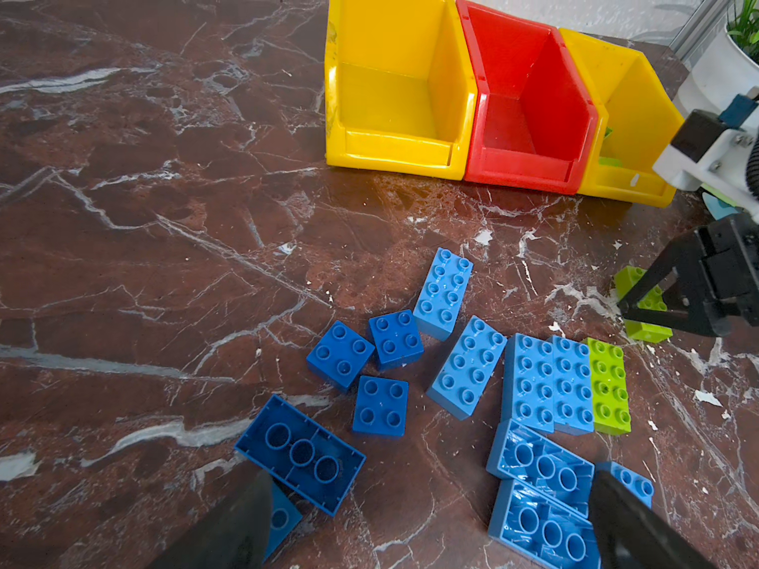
Q1. how long the blue brick at (285, 442) is?
A1. 2.5 inches.

Q2. From this vantage point, how far off is the small green brick at (637, 331)?
A2. 12.1 inches.

Q3. Which is closest to the camera between the blue brick at (285, 442) and the yellow bin at (402, 91)?
A3. The blue brick.

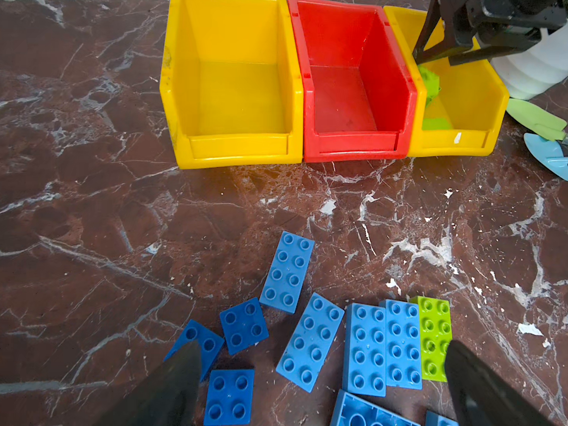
Q4. From this vantage point, how far off is the yellow bin at (232, 86)?
A4. 13.0 inches.

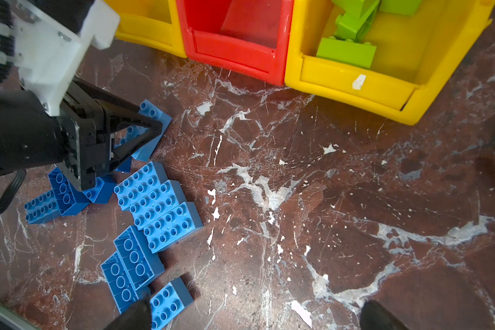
Q5. From this vantage point, how far off is the lime green brick at (351, 28)?
A5. 7.6 inches.

